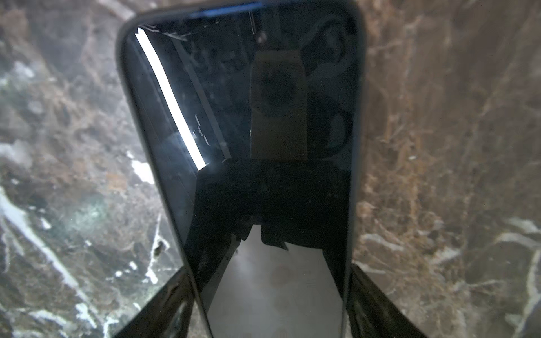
1. Give the depth of the spot at (346, 160) relative to the camera. (in m)
0.078 metres
2. Who's farther from the camera here, the spot at (436, 263) or the phone @ (243, 117)?
The spot at (436, 263)
3. From the camera's point of view, is the spot at (154, 252) more than 0.2 metres away? True or false?
False
